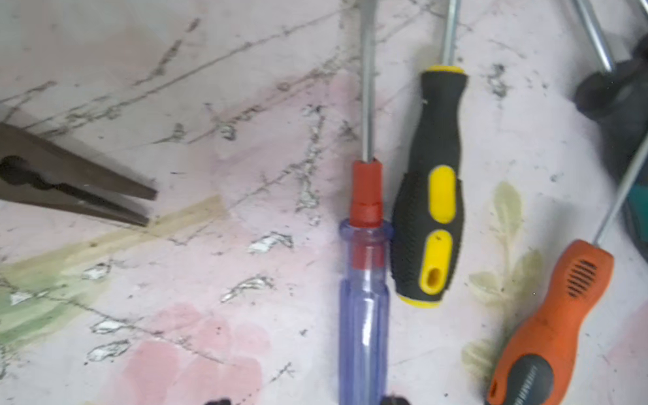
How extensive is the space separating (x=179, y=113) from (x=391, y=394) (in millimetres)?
144

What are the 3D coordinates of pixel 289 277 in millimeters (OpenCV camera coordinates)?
(-14, 28, 180)

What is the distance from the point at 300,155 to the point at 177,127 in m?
0.047

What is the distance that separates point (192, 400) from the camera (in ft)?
0.595

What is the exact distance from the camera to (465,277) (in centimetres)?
19.7

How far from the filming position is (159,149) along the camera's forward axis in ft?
0.525

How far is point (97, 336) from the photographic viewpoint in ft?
0.553

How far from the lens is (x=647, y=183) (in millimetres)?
178

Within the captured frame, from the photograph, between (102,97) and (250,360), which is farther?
(250,360)

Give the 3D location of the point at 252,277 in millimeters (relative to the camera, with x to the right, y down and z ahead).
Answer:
(-29, 28, 177)

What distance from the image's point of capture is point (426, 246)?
162mm

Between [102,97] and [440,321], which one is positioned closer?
[102,97]

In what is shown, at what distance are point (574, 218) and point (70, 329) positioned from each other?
0.215m

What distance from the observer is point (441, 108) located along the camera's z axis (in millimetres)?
164

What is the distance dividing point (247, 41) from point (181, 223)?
6.9 cm

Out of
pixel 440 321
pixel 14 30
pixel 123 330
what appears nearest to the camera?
pixel 14 30

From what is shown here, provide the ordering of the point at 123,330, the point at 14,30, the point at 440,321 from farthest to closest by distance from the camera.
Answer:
1. the point at 440,321
2. the point at 123,330
3. the point at 14,30

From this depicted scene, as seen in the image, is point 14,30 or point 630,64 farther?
point 630,64

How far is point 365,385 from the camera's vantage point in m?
0.176

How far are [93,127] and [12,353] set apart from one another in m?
0.086

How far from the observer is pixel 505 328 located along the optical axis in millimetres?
206

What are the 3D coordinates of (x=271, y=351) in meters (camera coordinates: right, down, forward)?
(-0.022, 0.057, 0.185)

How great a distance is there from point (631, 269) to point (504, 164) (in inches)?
3.28
